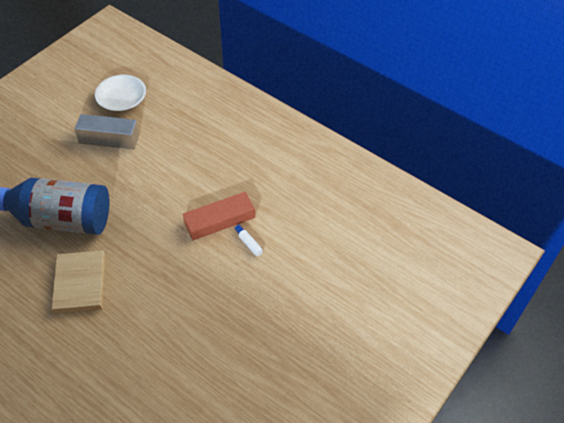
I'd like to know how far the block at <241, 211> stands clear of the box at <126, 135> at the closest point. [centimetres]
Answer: 14.9
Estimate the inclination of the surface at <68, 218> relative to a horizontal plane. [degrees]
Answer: 62
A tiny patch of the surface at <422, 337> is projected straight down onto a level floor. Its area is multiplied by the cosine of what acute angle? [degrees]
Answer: 0
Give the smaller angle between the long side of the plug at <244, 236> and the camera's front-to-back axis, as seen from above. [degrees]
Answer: 39
